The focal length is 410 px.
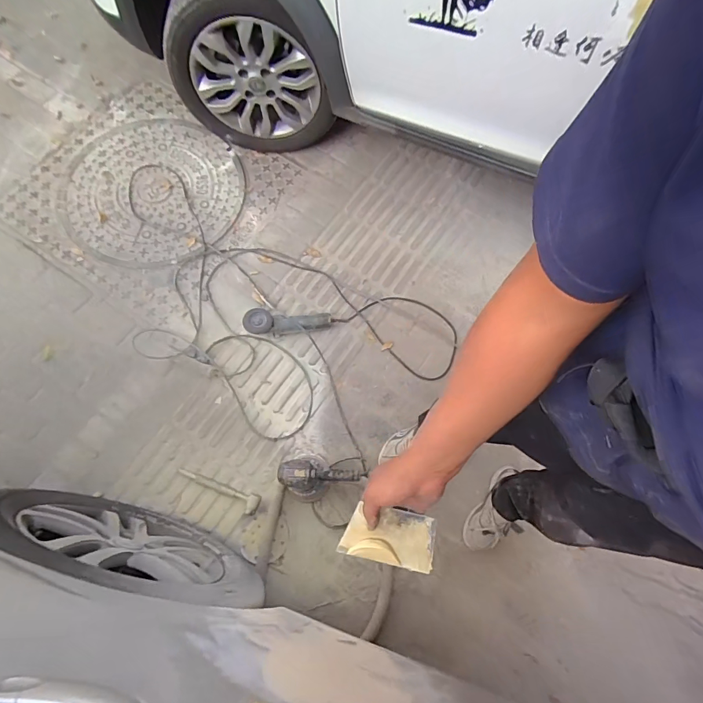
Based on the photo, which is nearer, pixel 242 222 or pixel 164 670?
pixel 164 670

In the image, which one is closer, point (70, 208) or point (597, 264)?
point (597, 264)

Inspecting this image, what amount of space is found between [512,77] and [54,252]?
1621 mm

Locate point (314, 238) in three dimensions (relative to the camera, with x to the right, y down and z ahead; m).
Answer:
(-0.144, -0.444, 1.595)

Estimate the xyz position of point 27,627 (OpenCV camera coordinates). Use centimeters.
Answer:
(-35.3, 30.1, 44.4)

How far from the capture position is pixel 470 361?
1.456 feet

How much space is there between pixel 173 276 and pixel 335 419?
799 mm

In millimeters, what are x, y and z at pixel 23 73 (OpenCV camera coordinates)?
(-1542, -1306, 1914)

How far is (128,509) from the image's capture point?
1129 mm

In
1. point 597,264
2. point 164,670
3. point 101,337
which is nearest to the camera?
point 597,264

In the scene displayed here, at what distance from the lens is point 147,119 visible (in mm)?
1812

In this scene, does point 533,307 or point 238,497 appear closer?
point 533,307

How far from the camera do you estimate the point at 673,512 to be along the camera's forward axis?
0.338m

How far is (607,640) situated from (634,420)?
49.34 inches

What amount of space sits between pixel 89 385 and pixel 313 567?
93.9 centimetres

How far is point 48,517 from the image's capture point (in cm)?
86.1

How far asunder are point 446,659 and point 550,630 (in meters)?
0.326

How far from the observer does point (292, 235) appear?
5.211 feet

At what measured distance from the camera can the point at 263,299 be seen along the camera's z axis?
4.856 ft

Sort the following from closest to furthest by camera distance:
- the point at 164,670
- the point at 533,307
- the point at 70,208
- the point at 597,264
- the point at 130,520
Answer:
the point at 597,264
the point at 533,307
the point at 164,670
the point at 130,520
the point at 70,208

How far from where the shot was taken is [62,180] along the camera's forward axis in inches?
64.55

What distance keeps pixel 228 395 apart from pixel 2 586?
2.884 ft

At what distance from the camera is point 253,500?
1.226 m
